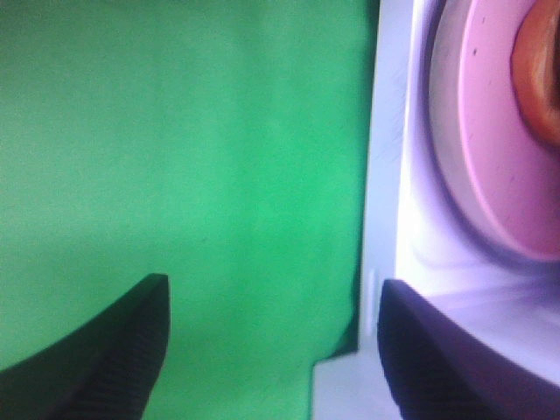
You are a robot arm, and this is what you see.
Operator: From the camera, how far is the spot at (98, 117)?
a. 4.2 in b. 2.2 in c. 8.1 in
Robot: c. 8.1 in
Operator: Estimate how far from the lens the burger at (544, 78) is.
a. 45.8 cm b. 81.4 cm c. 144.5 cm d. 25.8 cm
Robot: d. 25.8 cm
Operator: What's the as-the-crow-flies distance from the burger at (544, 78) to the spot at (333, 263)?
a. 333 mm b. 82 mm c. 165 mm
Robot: c. 165 mm
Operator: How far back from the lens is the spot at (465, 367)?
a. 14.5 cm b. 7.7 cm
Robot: b. 7.7 cm
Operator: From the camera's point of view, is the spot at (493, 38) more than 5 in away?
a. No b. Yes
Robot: b. Yes
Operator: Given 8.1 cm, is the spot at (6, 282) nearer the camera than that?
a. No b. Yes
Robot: a. No
